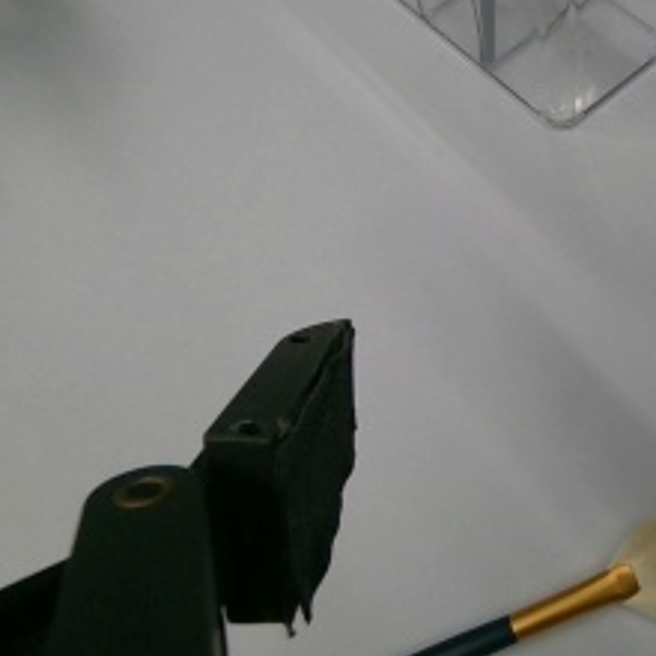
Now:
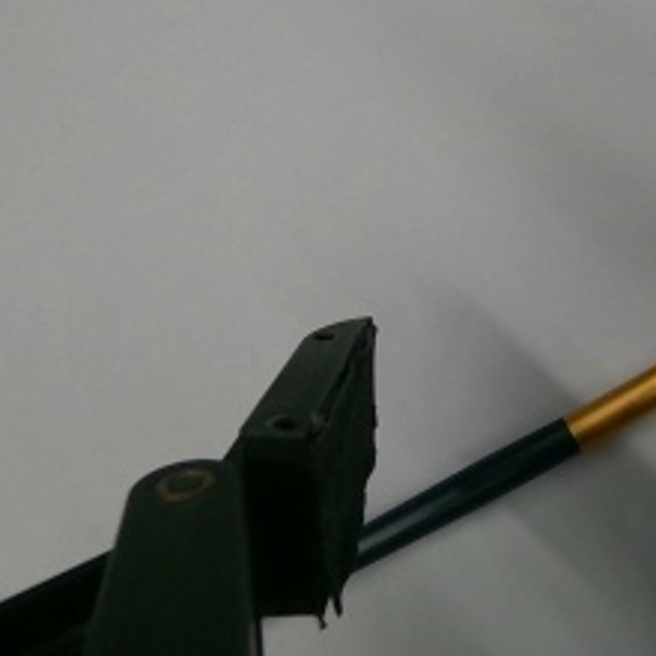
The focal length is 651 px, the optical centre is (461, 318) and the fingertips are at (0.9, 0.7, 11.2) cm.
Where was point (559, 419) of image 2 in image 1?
[504, 616]
